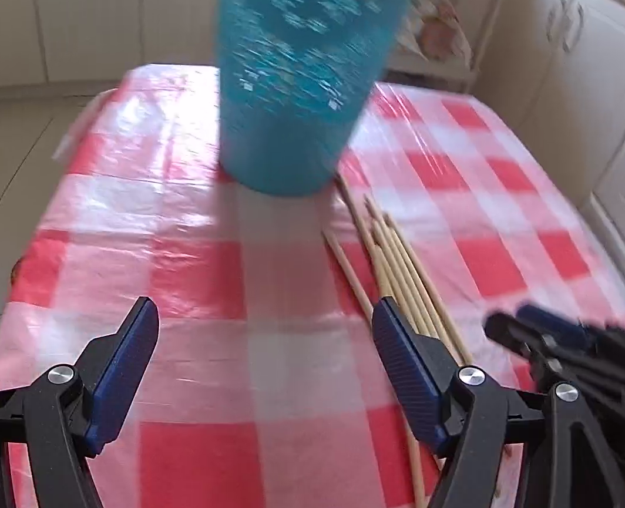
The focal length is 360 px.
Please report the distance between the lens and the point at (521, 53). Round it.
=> about 83 centimeters
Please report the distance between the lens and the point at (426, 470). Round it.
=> about 16 centimeters
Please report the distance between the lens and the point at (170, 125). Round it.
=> about 28 centimeters
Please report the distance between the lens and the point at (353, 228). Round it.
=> about 26 centimeters
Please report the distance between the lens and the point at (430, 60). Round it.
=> about 83 centimeters
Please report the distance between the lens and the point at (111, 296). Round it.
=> about 18 centimeters
